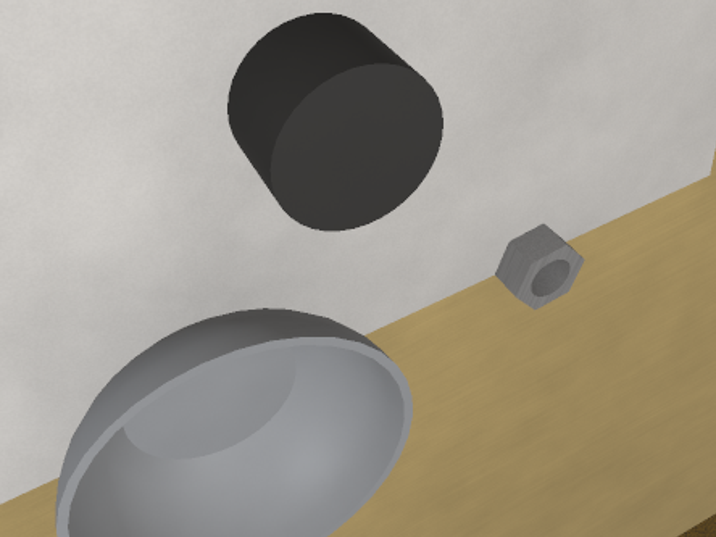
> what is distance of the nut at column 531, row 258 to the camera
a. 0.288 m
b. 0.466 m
a. 0.288 m
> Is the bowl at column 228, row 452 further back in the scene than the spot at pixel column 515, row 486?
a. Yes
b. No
b. No
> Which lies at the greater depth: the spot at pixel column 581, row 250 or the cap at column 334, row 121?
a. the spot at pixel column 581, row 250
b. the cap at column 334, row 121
a. the spot at pixel column 581, row 250
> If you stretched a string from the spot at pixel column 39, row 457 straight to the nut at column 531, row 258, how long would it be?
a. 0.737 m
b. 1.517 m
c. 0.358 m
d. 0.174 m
d. 0.174 m
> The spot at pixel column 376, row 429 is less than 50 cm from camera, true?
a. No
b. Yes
b. Yes
